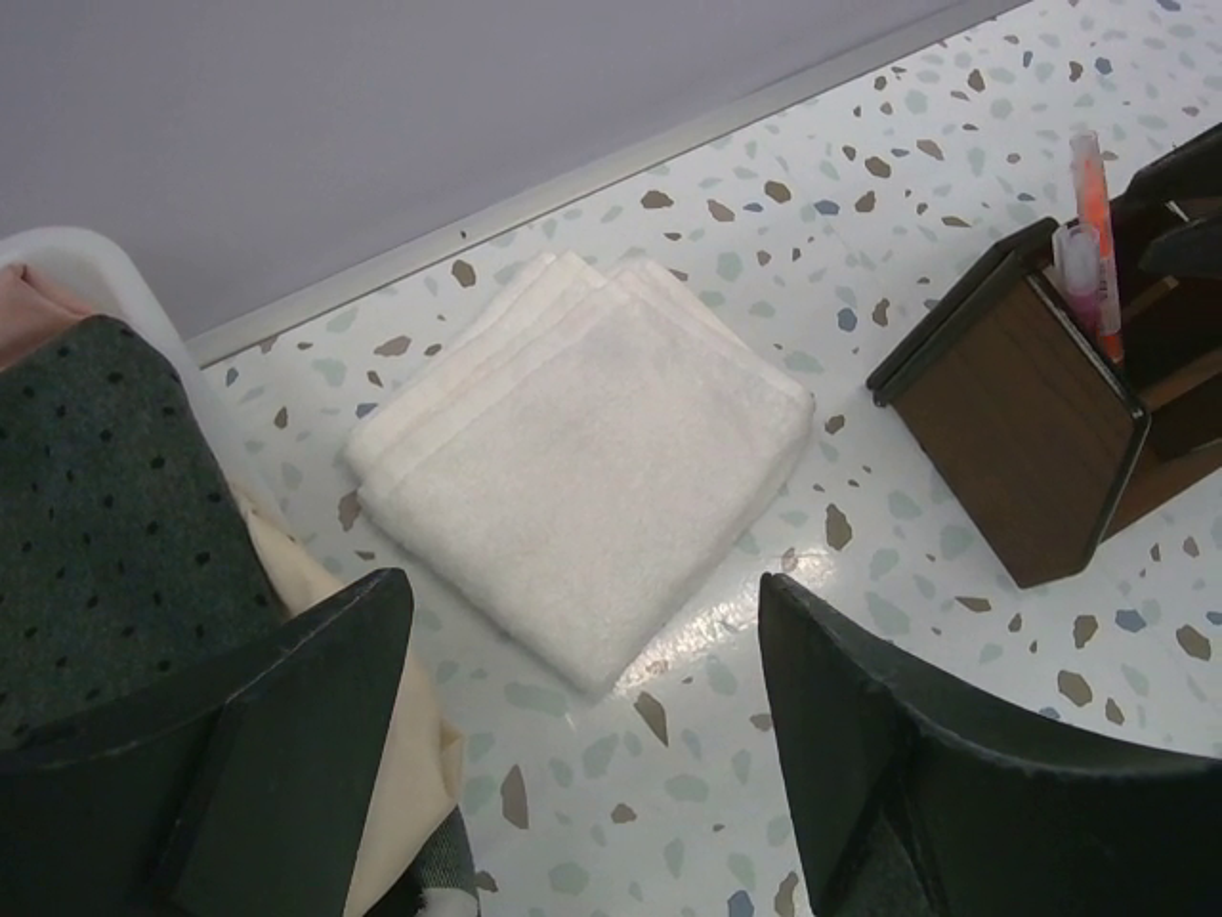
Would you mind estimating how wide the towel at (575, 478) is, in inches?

~6.8 inches

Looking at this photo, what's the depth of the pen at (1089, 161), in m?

~0.263 metres

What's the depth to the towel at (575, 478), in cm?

~36.5 centimetres

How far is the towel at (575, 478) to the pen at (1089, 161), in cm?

~24.4 centimetres

